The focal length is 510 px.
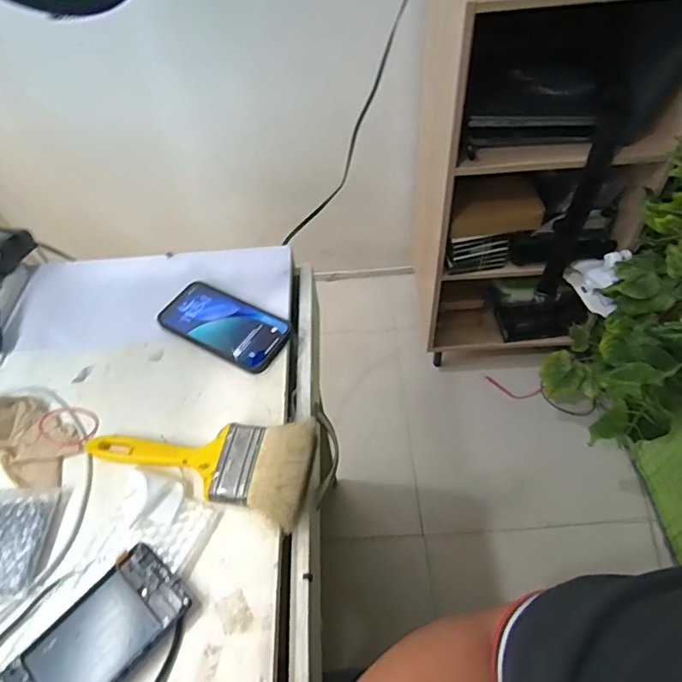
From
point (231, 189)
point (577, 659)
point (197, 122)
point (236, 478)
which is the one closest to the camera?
point (577, 659)

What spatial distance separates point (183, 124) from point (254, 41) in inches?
10.76

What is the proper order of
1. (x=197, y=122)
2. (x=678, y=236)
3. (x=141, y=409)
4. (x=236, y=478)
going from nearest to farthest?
(x=236, y=478) < (x=141, y=409) < (x=678, y=236) < (x=197, y=122)

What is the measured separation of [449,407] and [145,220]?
0.993 meters

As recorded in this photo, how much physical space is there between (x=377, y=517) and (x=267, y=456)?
2.532 ft

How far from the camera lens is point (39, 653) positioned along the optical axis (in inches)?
15.00

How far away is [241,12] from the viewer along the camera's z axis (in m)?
1.148

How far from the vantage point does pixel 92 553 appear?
1.404ft

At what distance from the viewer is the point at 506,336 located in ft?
4.386

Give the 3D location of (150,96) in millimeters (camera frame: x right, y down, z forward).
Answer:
(-466, -598, 1241)

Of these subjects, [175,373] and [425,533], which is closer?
[175,373]

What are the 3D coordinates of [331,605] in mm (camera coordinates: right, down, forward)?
(-20, 547, 1051)

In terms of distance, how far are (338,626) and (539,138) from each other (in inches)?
40.14

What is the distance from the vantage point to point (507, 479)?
3.906ft

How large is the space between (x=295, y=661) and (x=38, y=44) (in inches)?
50.75

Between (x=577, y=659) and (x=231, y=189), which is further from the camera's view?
(x=231, y=189)

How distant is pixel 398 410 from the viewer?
4.198 feet

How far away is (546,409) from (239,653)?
107.7 centimetres

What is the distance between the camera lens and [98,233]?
1.444 meters

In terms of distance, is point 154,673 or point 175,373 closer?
point 154,673

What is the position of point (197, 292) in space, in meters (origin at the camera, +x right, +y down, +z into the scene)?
(-0.171, -0.058, 0.606)

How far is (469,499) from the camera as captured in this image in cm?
117.7

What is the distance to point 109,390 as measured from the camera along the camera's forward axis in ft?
1.777
